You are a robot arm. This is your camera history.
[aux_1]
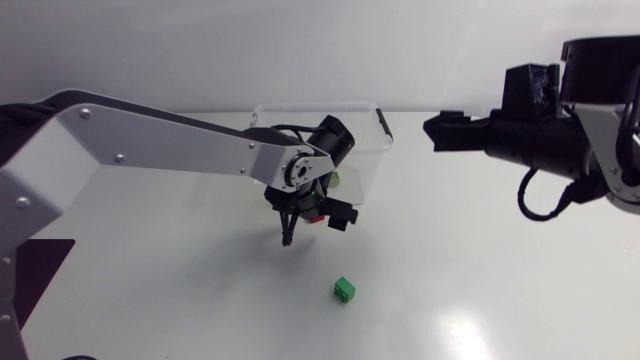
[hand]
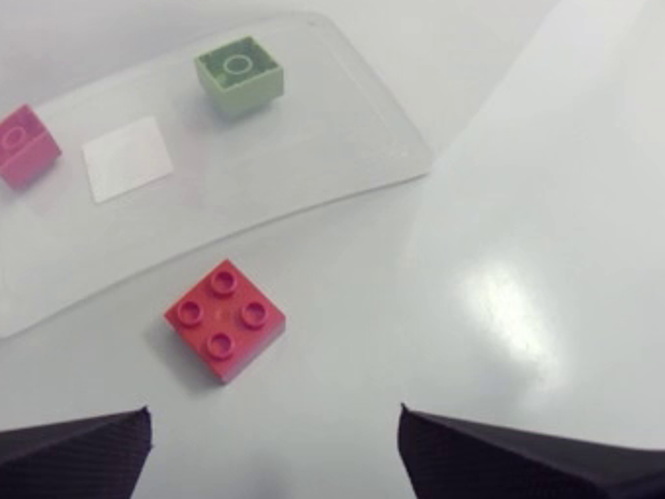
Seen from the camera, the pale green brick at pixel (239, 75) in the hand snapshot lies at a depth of 187 millimeters.
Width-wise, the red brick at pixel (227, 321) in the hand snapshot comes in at 32 millimeters.
